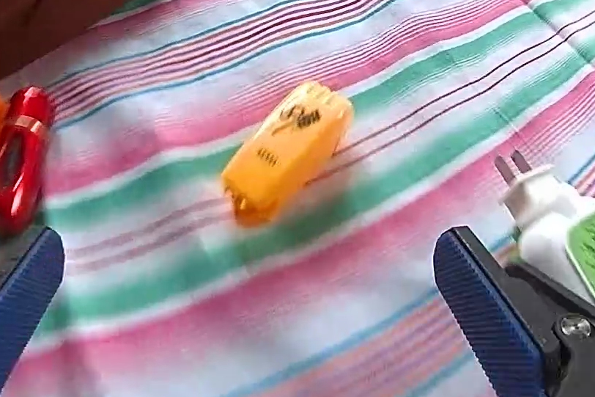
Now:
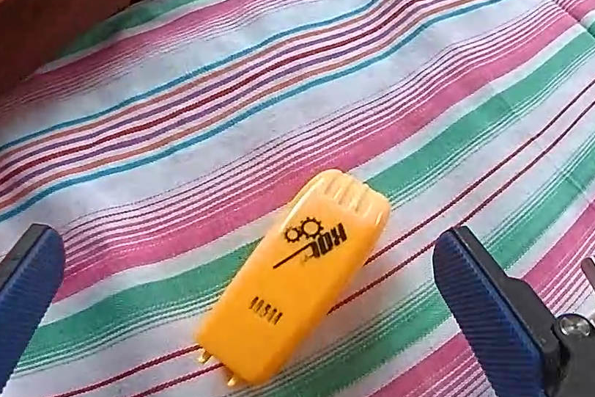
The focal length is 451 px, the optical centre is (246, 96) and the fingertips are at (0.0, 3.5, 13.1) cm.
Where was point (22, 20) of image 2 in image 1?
out of view
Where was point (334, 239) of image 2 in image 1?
[312, 118]
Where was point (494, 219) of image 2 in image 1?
[433, 132]
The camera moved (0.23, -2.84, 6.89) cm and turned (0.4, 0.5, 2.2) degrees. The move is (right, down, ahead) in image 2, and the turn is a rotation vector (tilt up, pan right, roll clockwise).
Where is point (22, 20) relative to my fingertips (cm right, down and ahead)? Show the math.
Same point in image 1: out of view, so can't triangulate
Depth ≈ 18.1 cm
Right of the camera ≈ -10.0 cm
Down from the camera ≈ -3.4 cm
Offset = (right, down, depth) - fingertips = (-10.0, -3.4, 18.1) - (0.0, 3.5, 13.1) = (-10.0, -6.9, 5.0) cm
Between the fingers? no
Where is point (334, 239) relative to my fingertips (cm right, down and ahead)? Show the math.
Same point in image 1: (312, 118)
Lens distortion: small
Corrected for the turn = (312, 118) rotated by (-0.4, -0.5, -2.2) degrees = (309, 119)
Shift in y = 119 - 239 = -120 px
Pixels from centre = 119 - 96 = 23 px
Depth = (focal length · move down - pixels from centre · move ahead) / shift = (451 · (-2.84) - 23 · 6.89) / (-120) = (-1280.84 - 158.47) / (-120) = -1439.31 / (-120) = 12.0 cm
Right of the camera ≈ 2.4 cm
Down from the camera ≈ 4.0 cm
Offset = (right, down, depth) - fingertips = (2.4, 4.0, 12.0) - (0.0, 3.5, 13.1) = (2.4, 0.5, -1.1) cm
Between the fingers? maybe
